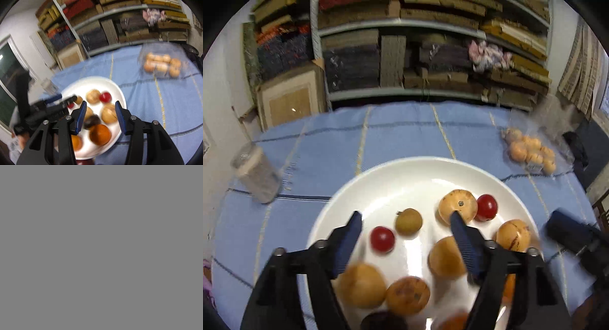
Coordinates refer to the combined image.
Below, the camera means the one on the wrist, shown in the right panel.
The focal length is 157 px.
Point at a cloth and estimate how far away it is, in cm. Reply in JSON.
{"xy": [401, 132], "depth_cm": 29.7}
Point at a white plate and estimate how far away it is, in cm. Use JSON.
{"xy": [406, 167], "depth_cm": 19.7}
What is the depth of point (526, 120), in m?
0.245
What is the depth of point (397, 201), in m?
0.187
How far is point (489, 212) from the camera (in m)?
0.160
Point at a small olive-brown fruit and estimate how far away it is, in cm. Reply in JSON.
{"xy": [409, 221], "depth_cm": 15.3}
